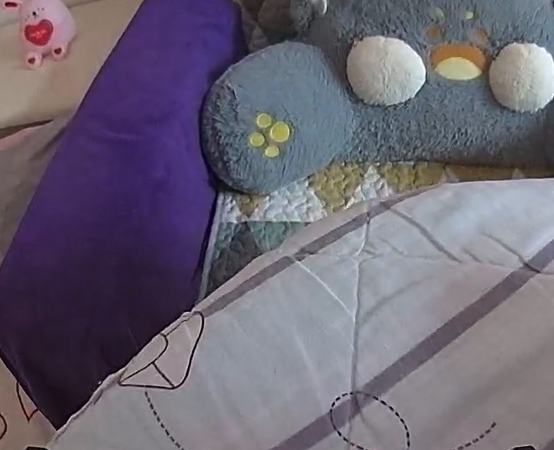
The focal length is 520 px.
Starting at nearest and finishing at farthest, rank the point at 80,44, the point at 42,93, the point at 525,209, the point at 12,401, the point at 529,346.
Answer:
the point at 529,346 → the point at 525,209 → the point at 12,401 → the point at 42,93 → the point at 80,44

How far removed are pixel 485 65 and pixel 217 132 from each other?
13.34 inches

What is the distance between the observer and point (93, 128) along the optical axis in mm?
535

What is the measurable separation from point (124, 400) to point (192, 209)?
1.241 ft

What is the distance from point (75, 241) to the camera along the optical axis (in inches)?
17.42

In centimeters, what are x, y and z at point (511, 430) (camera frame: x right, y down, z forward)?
(8.4, 7.0, 16.0)

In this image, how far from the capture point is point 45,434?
23.81 inches

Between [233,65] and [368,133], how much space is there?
0.621 feet

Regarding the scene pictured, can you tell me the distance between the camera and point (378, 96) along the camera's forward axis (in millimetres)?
616

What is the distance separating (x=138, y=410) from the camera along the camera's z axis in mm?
184

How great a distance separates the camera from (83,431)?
0.183 m

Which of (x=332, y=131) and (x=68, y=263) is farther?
(x=332, y=131)

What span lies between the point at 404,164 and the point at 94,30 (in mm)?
642

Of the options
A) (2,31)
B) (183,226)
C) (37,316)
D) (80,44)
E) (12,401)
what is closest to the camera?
(37,316)

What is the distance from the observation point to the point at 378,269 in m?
0.209

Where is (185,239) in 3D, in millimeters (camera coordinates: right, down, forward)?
(-92, 14, 519)

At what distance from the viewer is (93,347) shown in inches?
16.59

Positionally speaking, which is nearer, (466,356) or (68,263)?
(466,356)

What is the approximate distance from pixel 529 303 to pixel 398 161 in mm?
512

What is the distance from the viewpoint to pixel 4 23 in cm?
105.0

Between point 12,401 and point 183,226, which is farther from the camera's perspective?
point 12,401

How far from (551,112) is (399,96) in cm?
20.2

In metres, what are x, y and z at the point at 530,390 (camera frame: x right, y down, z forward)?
(0.095, 0.058, 0.168)
